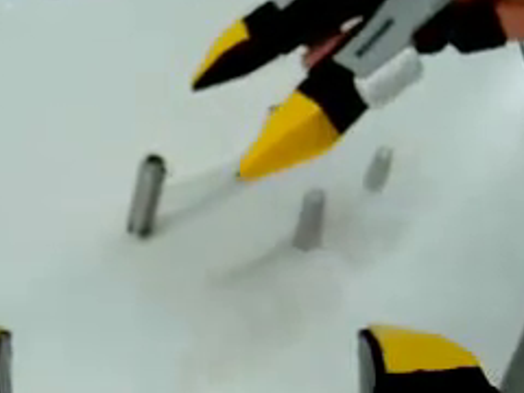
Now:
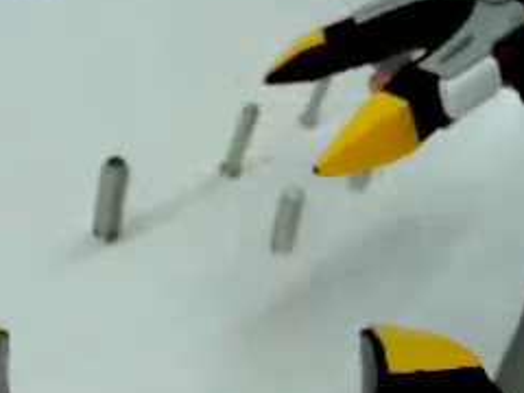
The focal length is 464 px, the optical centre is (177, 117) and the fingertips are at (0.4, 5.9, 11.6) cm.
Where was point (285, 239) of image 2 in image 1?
[308, 238]
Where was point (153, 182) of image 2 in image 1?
[183, 180]
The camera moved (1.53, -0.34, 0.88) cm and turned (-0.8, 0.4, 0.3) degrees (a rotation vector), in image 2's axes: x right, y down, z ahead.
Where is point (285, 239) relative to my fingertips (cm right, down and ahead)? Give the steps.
Match in image 1: (308, 238)
Lens distortion: too large to triangulate
Depth ≈ 28.6 cm
Right of the camera ≈ 6.9 cm
Down from the camera ≈ 7.8 cm
Offset = (right, down, depth) − fingertips = (6.9, 7.8, 28.6) − (0.4, 5.9, 11.6) = (6.5, 1.9, 17.0) cm
Between the fingers? no
